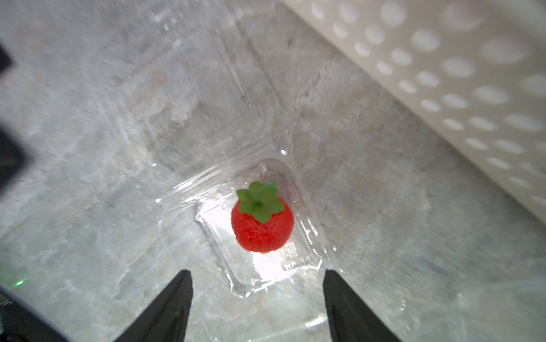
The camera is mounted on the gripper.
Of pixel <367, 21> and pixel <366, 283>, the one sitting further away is pixel <366, 283>.
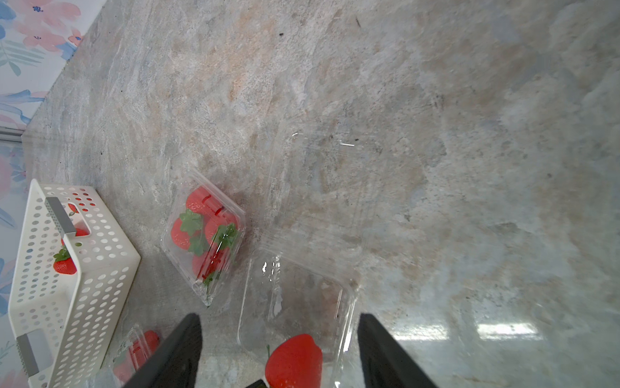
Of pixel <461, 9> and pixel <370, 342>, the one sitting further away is pixel <461, 9>.
